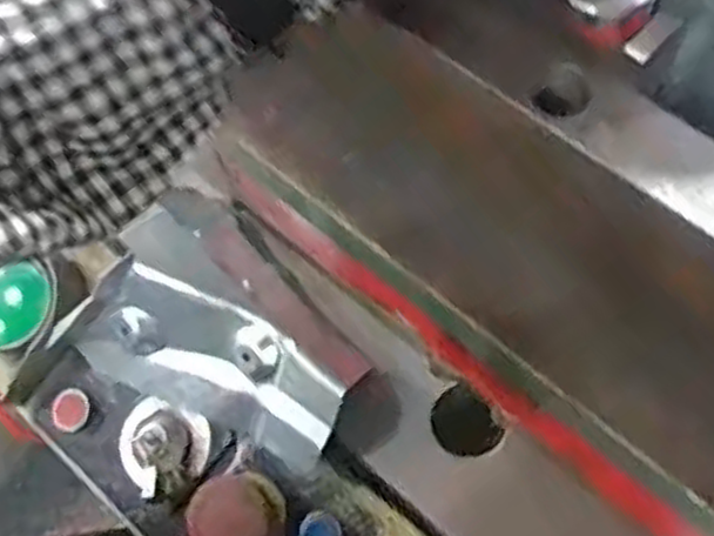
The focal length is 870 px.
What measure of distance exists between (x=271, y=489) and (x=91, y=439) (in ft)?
0.454

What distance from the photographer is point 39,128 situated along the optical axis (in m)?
0.318

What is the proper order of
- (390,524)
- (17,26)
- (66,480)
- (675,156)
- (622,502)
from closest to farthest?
(17,26), (675,156), (622,502), (390,524), (66,480)

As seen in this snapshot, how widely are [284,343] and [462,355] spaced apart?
0.119 m

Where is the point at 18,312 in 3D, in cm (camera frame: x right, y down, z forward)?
(-27.6, 3.6, 72.3)

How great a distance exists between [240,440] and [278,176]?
19.2 centimetres

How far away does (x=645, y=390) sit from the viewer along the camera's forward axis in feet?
1.424

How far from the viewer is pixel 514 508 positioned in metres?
0.548

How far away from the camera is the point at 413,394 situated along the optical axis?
586 mm

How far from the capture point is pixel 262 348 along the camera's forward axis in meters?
0.580

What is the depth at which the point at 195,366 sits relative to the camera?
1.963 ft

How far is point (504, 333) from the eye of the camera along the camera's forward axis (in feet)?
1.488

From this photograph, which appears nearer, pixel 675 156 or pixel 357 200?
pixel 675 156

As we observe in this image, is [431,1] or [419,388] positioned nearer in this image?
[431,1]

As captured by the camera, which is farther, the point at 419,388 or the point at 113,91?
the point at 419,388

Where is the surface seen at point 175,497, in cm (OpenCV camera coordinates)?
(-12.6, 15.9, 60.8)

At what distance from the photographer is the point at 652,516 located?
48.5 centimetres

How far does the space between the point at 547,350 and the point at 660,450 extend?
7.4 cm

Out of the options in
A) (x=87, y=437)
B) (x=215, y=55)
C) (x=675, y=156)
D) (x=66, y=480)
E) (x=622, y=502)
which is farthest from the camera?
(x=66, y=480)

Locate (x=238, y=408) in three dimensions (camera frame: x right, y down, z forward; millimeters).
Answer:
(-80, 96, 595)

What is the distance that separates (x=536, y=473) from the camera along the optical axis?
55.0 cm

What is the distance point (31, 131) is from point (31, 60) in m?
0.038

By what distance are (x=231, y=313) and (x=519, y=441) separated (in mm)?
205
